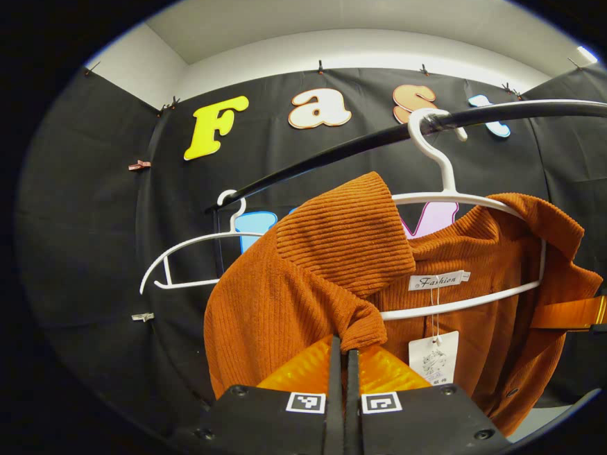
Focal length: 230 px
Which is at less depth: the rust-orange ribbed sweater at pixel (x=310, y=278) or point (x=194, y=232)? (Use 'n/a' if it's out of view.)
Answer: The rust-orange ribbed sweater at pixel (x=310, y=278)
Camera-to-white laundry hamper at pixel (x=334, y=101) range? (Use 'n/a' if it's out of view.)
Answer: n/a
How far is point (x=290, y=347) from me, looking through this camera?
Answer: 12.1 cm
